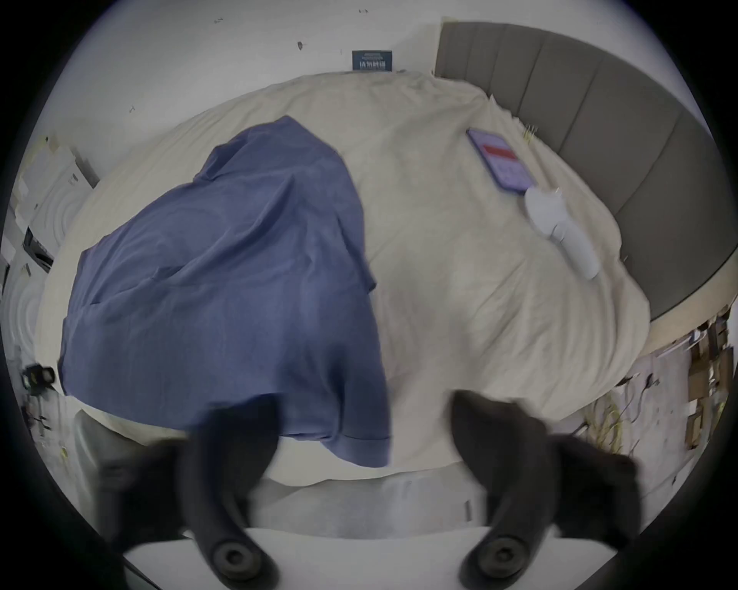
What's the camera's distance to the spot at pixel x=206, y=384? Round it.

Around 17 centimetres

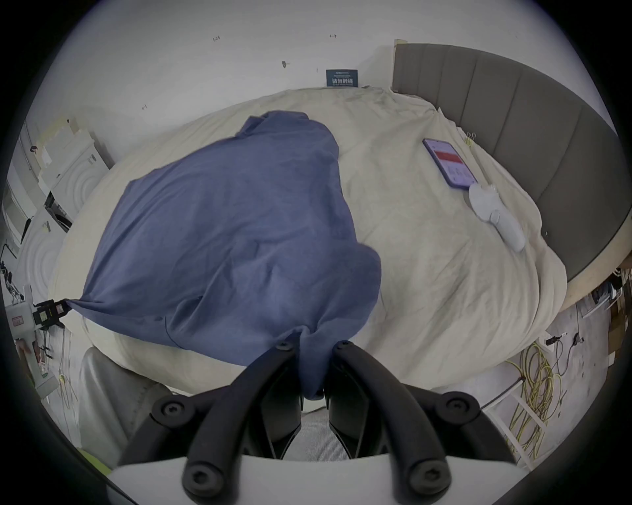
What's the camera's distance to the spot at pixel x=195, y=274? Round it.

Around 22 centimetres

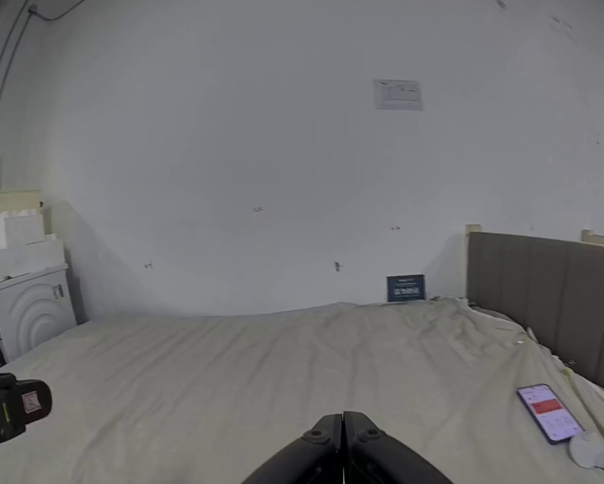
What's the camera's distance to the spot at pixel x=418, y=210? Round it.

Around 119 centimetres

